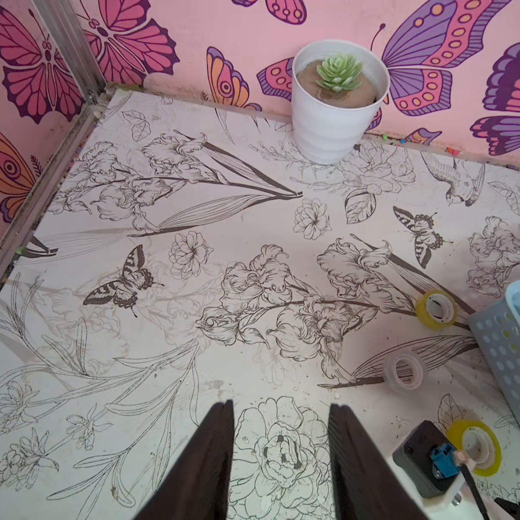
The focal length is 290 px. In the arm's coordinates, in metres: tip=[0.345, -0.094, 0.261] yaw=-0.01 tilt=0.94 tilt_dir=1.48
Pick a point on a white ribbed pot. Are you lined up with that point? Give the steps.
White ribbed pot: pixel (329, 128)
Going straight down, the gripper lands at: (259, 415)
Gap right in the picture ≈ 0.080 m
Gap up in the picture ≈ 0.315 m
Picture right, in the arm's axes = (cos(yaw), sin(yaw)) = (cos(-0.01), sin(-0.01)) = (1.000, -0.010)
Picture up, in the arm's axes = (-sin(yaw), cos(yaw)) = (0.010, 1.000)
Move = gap right × picture right + gap up × picture up = 0.080 × (1.000, -0.010) + 0.315 × (0.010, 1.000) = (0.083, 0.314) m
Goal = tip + move = (0.345, -0.094) + (0.083, 0.314) = (0.428, 0.220) m
Distance to move = √(0.083² + 0.314²) = 0.325 m
Lined up (within 0.02 m)? 0.325 ≥ 0.02, so no
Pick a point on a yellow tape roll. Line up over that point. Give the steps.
Yellow tape roll: pixel (471, 436)
Going straight down, the gripper lands at: (259, 415)
Gap right in the picture ≈ 0.237 m
Gap up in the picture ≈ -0.021 m
Picture right, in the arm's axes = (cos(yaw), sin(yaw)) = (cos(-0.01), sin(-0.01)) = (1.000, -0.010)
Picture up, in the arm's axes = (-sin(yaw), cos(yaw)) = (0.010, 1.000)
Move = gap right × picture right + gap up × picture up = 0.237 × (1.000, -0.010) + (-0.021) × (0.010, 1.000) = (0.237, -0.023) m
Goal = tip + move = (0.345, -0.094) + (0.237, -0.023) = (0.582, -0.117) m
Distance to move = √(0.237² + (-0.023)²) = 0.238 m
Lined up before the move (within 0.02 m)? 0.238 ≥ 0.02, so no
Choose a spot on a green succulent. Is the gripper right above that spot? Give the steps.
Green succulent: pixel (338, 69)
Going straight down, the gripper lands at: (259, 415)
Gap right in the picture ≈ 0.086 m
Gap up in the picture ≈ 0.373 m
Picture right, in the arm's axes = (cos(yaw), sin(yaw)) = (cos(-0.01), sin(-0.01)) = (1.000, -0.010)
Picture up, in the arm's axes = (-sin(yaw), cos(yaw)) = (0.010, 1.000)
Move = gap right × picture right + gap up × picture up = 0.086 × (1.000, -0.010) + 0.373 × (0.010, 1.000) = (0.090, 0.372) m
Goal = tip + move = (0.345, -0.094) + (0.090, 0.372) = (0.435, 0.278) m
Distance to move = √(0.090² + 0.372²) = 0.383 m
Lined up (within 0.02 m)? 0.383 ≥ 0.02, so no
